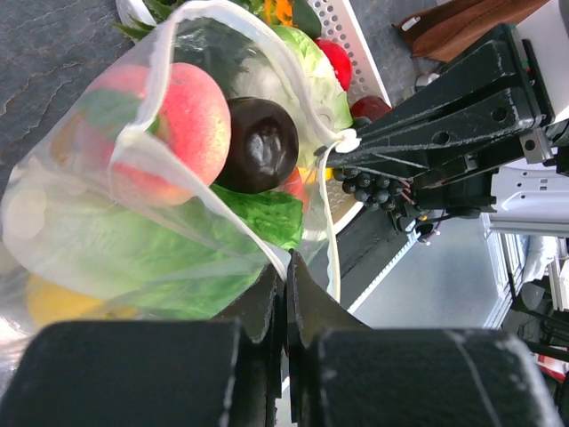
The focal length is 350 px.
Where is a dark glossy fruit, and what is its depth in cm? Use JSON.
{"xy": [263, 149], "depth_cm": 21.7}
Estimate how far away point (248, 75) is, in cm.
23.8
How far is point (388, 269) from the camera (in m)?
0.618
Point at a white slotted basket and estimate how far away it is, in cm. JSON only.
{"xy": [340, 27], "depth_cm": 42.2}
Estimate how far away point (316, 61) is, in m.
0.282
